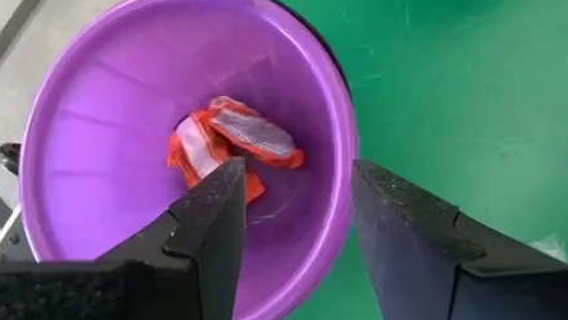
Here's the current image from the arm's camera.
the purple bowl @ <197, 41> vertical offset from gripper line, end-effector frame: 0.7 cm up
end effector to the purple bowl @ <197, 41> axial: 14.0 cm
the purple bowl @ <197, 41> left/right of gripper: left
